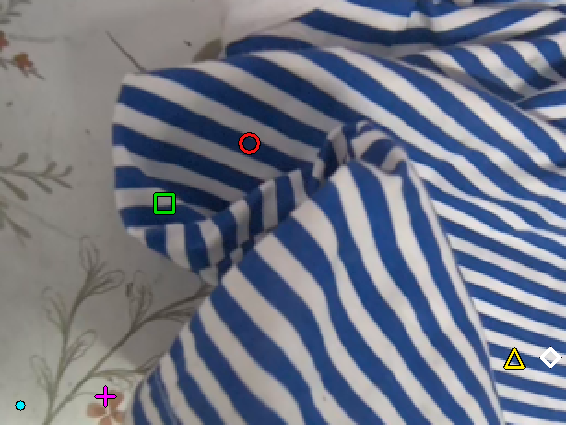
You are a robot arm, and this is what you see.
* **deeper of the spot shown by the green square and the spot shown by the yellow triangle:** the spot shown by the yellow triangle
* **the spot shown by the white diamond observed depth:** 7.1 inches
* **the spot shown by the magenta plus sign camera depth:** 5.3 inches
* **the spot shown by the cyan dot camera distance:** 5.0 inches
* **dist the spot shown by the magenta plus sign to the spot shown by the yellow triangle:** 5.7 inches
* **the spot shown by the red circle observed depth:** 5.3 inches
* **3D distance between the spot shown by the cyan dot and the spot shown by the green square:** 2.6 inches
